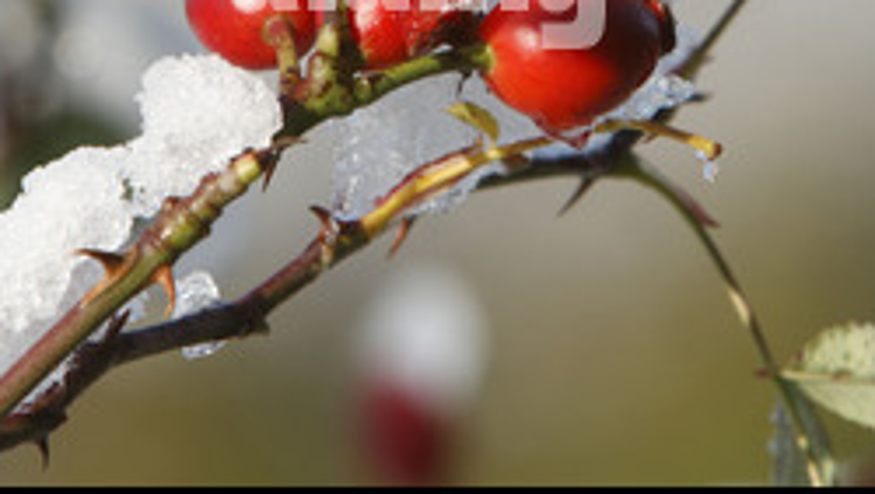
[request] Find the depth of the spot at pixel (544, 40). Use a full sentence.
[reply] The estimated depth of the spot at pixel (544, 40) from the camera is 257 millimetres.
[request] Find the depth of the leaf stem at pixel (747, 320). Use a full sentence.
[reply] The estimated depth of the leaf stem at pixel (747, 320) from the camera is 298 millimetres.
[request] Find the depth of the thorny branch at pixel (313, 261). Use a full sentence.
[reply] The estimated depth of the thorny branch at pixel (313, 261) from the camera is 268 millimetres.
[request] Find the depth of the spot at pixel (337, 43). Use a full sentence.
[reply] The estimated depth of the spot at pixel (337, 43) from the camera is 257 millimetres.
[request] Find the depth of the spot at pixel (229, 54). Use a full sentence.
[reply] The estimated depth of the spot at pixel (229, 54) from the camera is 267 millimetres.
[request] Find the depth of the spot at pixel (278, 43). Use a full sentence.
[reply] The estimated depth of the spot at pixel (278, 43) from the camera is 260 millimetres.
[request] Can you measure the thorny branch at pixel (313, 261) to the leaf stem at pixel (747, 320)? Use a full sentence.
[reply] The leaf stem at pixel (747, 320) lies at a distance from the thorny branch at pixel (313, 261) of about 53 millimetres.
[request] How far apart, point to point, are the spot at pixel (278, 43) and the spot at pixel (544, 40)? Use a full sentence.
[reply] The direct distance between the spot at pixel (278, 43) and the spot at pixel (544, 40) works out to 23 millimetres.
